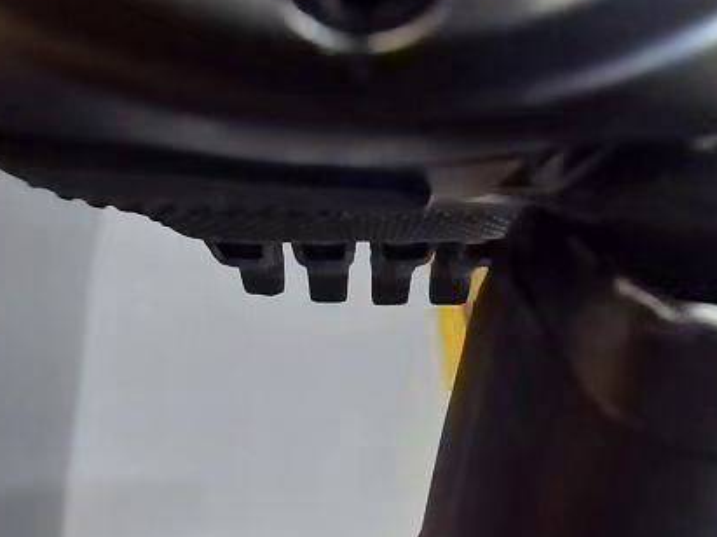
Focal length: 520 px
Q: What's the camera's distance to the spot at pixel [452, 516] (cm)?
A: 6.5 cm
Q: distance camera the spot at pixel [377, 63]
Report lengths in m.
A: 0.049 m
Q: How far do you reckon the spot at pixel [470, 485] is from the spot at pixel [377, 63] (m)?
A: 0.049 m
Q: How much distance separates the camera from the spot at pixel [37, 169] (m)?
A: 0.059 m
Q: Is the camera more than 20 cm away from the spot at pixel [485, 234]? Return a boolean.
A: false
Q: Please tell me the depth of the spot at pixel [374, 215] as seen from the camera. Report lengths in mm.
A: 71 mm
